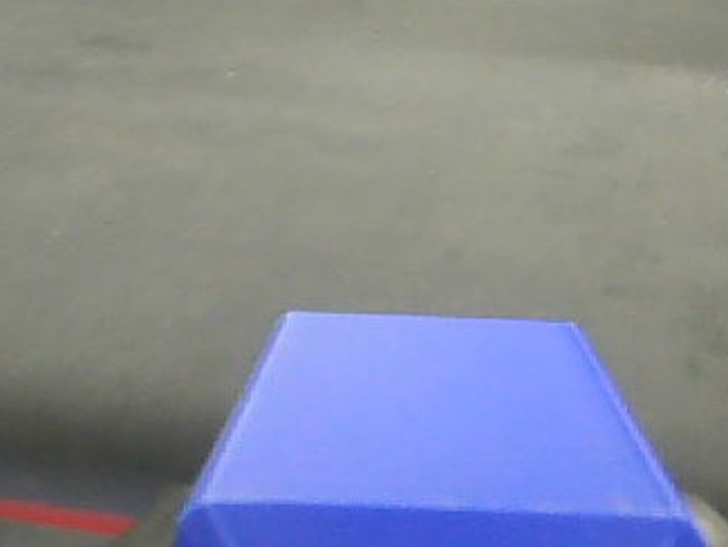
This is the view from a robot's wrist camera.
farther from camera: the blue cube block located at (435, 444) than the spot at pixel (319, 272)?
no
